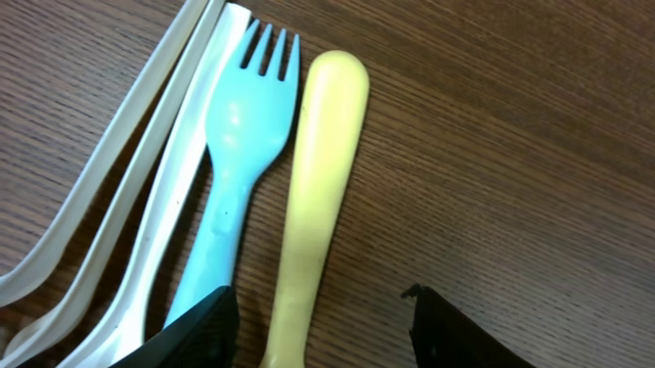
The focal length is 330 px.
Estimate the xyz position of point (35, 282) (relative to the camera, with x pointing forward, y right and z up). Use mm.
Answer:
(93, -82, -28)

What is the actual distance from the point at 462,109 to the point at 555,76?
1.91 inches

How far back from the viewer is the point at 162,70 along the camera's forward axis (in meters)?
0.11

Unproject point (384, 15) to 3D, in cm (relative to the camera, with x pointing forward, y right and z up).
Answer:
(12.7, 2.2, 6.5)

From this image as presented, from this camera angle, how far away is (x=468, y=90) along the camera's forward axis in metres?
0.13

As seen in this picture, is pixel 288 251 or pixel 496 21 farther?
pixel 496 21

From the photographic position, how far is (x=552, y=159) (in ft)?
0.44

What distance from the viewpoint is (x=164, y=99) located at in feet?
0.34

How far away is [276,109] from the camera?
0.11 m

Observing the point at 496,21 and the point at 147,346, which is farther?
the point at 496,21

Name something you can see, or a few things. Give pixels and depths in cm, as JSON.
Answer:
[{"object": "light blue fork", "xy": [241, 153], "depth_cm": 10.5}, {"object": "yellow handle", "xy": [318, 194], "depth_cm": 11.0}]

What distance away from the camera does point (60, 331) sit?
8.9 centimetres

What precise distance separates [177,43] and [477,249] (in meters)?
0.13

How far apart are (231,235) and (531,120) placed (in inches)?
4.94

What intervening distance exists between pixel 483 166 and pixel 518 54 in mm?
51

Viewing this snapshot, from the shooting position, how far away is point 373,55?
0.12 meters

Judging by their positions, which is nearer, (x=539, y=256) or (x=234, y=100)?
(x=234, y=100)

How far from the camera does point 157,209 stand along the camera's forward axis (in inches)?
3.93
